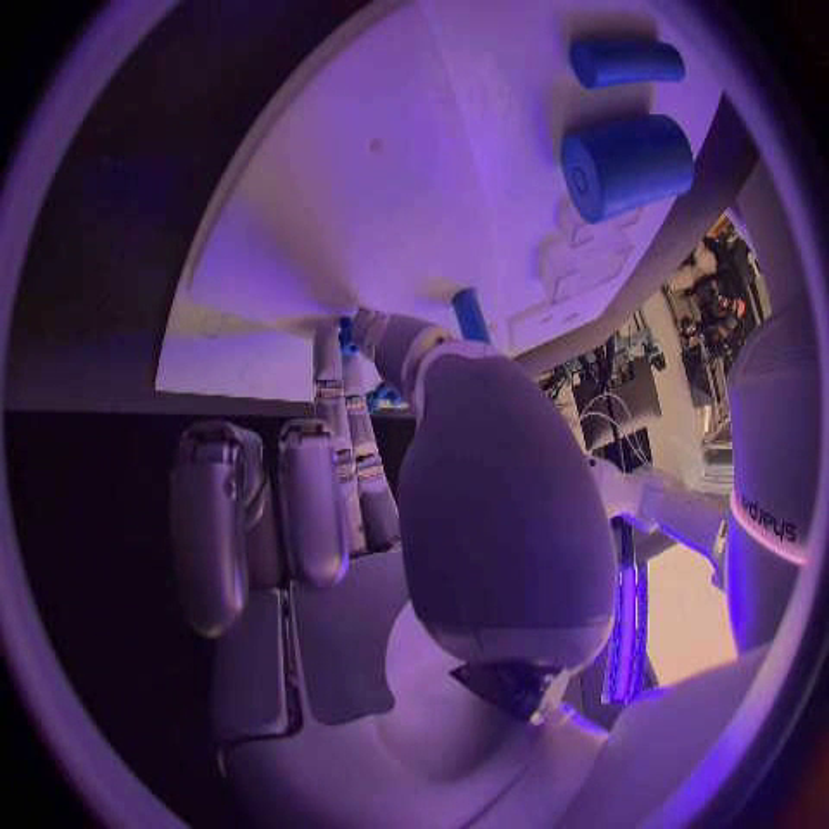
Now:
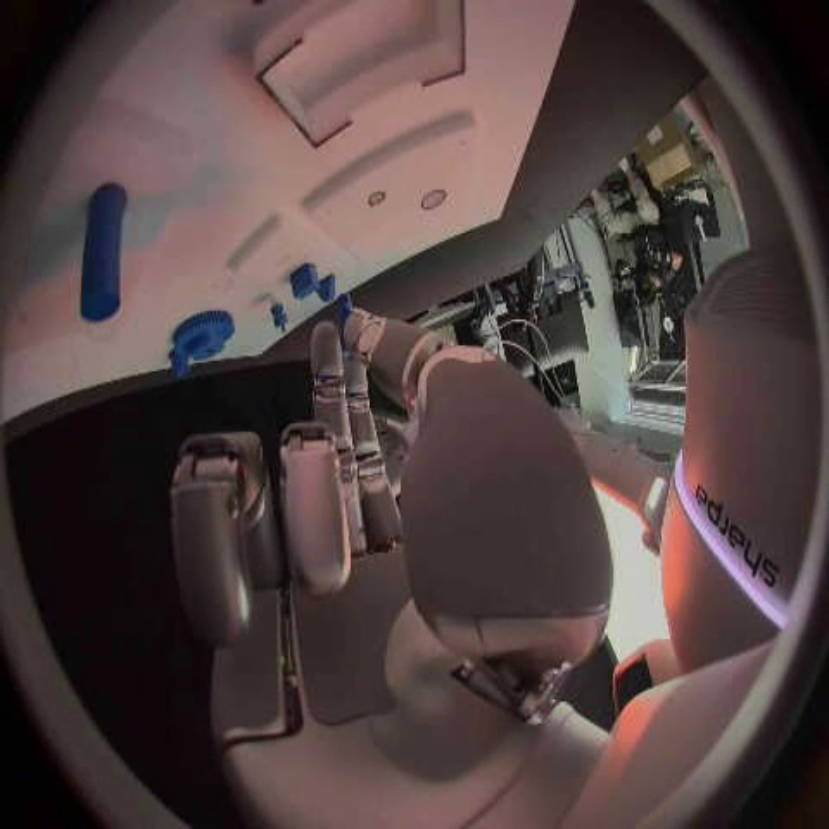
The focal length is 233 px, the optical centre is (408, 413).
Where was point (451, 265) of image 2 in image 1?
[556, 350]
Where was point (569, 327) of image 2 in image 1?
[641, 393]
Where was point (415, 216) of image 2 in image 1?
[555, 325]
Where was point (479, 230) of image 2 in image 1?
[582, 326]
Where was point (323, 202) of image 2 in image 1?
[520, 320]
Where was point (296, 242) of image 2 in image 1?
[493, 339]
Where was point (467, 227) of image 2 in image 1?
[577, 326]
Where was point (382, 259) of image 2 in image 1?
[522, 350]
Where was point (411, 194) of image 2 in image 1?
[560, 315]
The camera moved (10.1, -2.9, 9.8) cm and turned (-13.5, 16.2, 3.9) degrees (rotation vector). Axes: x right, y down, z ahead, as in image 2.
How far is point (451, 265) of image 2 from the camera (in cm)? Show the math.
Same point in image 1: (556, 350)
Lens distortion: too large to triangulate
Depth ~ 34.9 cm
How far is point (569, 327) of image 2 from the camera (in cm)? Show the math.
Same point in image 1: (641, 393)
Lens distortion: too large to triangulate
Depth ~ 125.7 cm
